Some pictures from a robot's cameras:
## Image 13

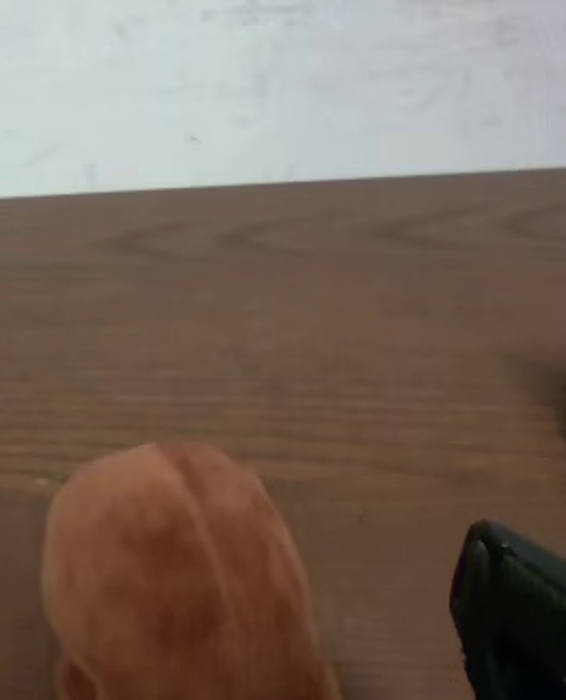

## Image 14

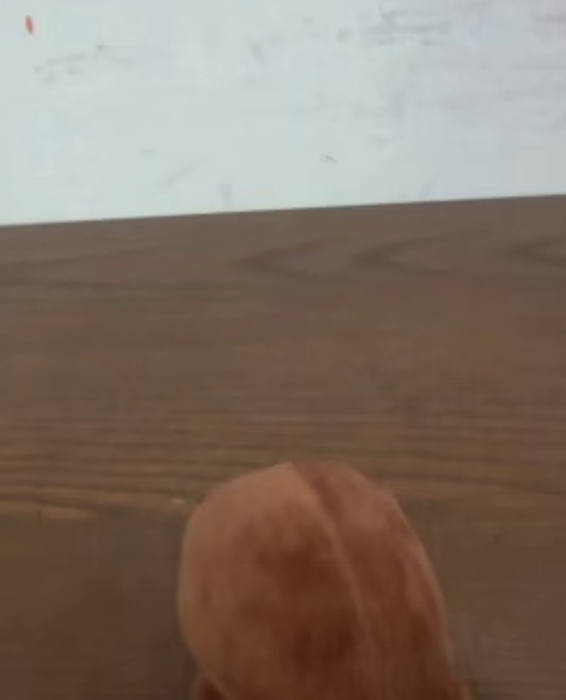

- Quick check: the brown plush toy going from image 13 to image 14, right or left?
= right
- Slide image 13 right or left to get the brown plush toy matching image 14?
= right
